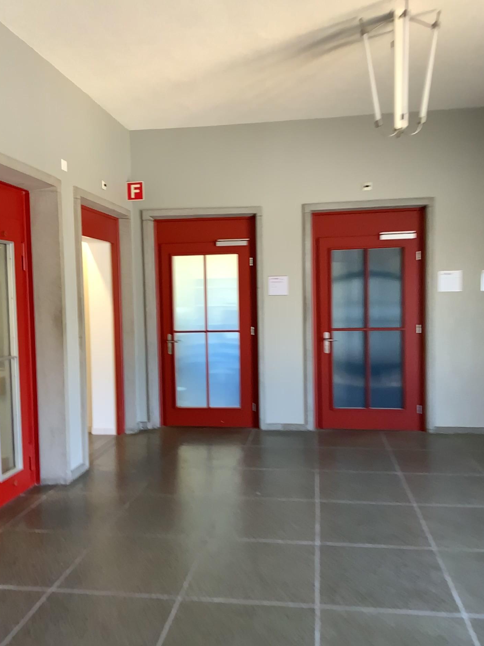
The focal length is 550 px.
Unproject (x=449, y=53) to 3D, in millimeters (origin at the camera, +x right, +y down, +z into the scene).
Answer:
(1598, -2072, 4184)

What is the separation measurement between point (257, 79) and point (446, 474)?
11.9 ft

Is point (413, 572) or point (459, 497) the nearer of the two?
point (413, 572)

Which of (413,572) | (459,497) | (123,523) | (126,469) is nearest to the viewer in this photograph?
(413,572)

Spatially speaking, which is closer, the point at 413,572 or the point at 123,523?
the point at 413,572

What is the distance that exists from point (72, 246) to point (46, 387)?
45.9 inches

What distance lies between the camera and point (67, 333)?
445cm

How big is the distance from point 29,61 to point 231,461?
3559 mm

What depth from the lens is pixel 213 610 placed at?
2.64 m

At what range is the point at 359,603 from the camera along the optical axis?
2673 millimetres

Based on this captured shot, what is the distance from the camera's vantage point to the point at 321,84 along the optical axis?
15.6 feet

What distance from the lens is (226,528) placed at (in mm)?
3521

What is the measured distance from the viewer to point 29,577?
294 centimetres

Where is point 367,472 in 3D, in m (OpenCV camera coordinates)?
(1.03, 1.22, 4.50)

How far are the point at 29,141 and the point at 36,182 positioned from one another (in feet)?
1.15

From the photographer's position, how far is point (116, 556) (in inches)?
125

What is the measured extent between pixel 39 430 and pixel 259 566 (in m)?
2.25

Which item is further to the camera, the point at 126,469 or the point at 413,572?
the point at 126,469

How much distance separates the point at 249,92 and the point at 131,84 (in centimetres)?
106

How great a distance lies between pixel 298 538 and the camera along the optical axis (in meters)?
3.36

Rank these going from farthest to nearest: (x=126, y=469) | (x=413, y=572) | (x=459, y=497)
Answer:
1. (x=126, y=469)
2. (x=459, y=497)
3. (x=413, y=572)

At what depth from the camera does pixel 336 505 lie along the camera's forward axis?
384cm

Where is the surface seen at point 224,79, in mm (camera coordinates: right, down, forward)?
(-154, -2072, 4625)
